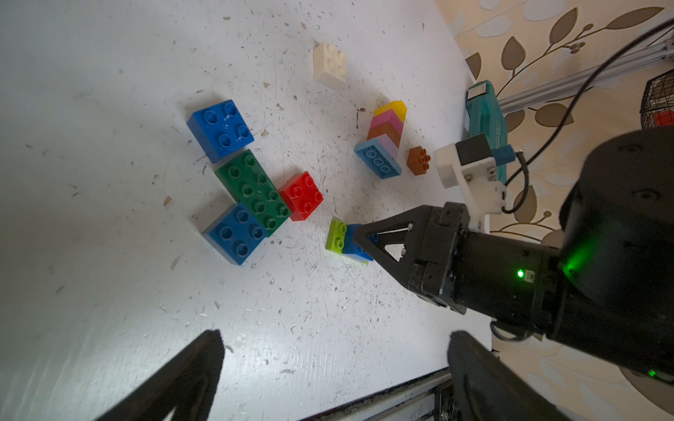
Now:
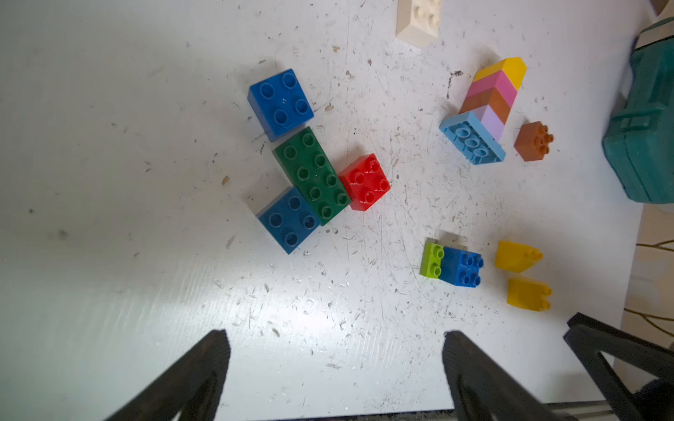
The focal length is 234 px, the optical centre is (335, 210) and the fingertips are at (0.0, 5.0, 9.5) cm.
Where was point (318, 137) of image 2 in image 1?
[258, 158]
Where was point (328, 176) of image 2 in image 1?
[270, 192]
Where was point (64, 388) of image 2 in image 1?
out of view
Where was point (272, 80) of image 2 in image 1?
[215, 108]
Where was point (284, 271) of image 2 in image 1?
[233, 285]
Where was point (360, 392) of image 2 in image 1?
[315, 391]
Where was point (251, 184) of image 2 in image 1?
[195, 203]
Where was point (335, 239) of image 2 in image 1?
[280, 249]
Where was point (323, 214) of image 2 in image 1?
[268, 225]
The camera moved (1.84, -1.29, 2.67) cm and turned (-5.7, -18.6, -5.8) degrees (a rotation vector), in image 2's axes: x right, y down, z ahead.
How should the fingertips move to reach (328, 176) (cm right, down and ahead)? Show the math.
Same point in image 1: (270, 192)
Lens distortion: small
Without the rotation = (270, 192) rotated by (5.7, 18.6, 5.8) degrees = (350, 167)
Parallax in x = 350 - 328 = 22 px
Pixels from centre = 350 - 335 = 15 px
Depth = (focal length · move right - pixels from centre · move ahead) / parallax = (234 · 1.84 - 15 · 2.67) / 22 = (430.56 - 40.05) / 22 = 390.51 / 22 = 17.8 cm
Right of the camera ≈ -0.5 cm
Down from the camera ≈ -2.4 cm
Offset = (right, down, depth) - fingertips = (-0.5, -2.4, 17.8) - (0.0, 5.0, 9.5) = (-0.5, -7.4, 8.3) cm
Between the fingers? no
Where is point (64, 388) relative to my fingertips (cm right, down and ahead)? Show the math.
Same point in image 1: out of view, so can't triangulate
Depth by eye ≈ 12.9 cm
Right of the camera ≈ -15.0 cm
Down from the camera ≈ 9.2 cm
Offset = (right, down, depth) - fingertips = (-15.0, 9.2, 12.9) - (0.0, 5.0, 9.5) = (-15.0, 4.2, 3.4) cm
Between the fingers? no
